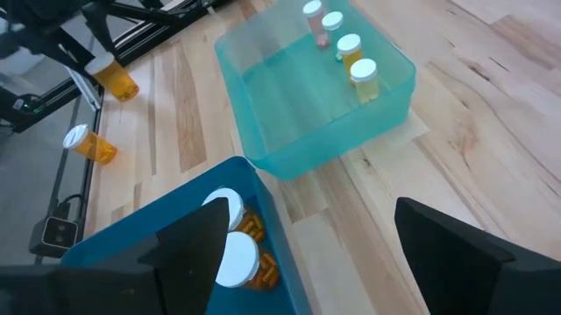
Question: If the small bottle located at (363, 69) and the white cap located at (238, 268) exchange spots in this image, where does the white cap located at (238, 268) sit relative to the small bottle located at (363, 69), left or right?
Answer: right

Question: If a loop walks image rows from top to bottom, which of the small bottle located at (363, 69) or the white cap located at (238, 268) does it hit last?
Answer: the white cap

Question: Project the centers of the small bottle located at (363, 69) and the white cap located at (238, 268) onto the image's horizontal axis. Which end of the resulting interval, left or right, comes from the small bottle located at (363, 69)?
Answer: right

